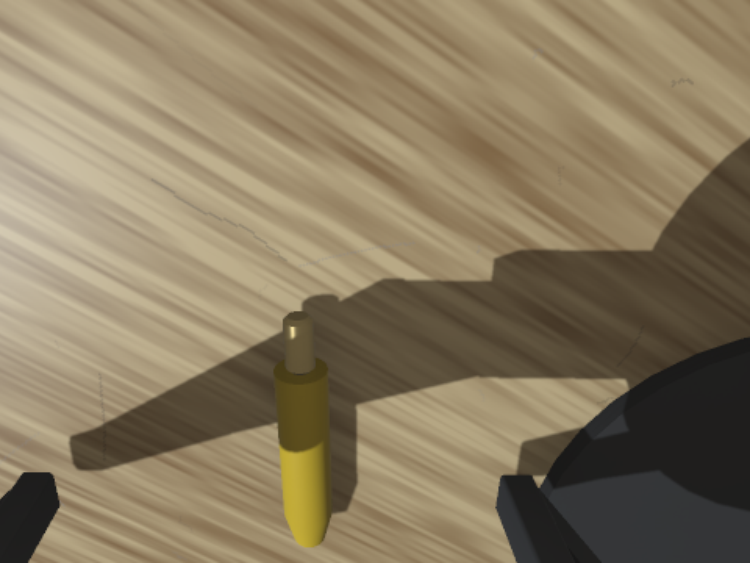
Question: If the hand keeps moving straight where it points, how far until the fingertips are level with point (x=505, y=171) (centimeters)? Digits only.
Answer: 0.7

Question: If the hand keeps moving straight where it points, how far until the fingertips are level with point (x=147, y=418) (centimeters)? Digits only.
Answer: 0.8

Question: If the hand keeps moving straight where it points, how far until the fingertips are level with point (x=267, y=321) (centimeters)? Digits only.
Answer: 0.8

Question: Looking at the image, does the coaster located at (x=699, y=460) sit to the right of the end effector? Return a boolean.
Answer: true

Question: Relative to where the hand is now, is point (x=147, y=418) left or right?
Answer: left

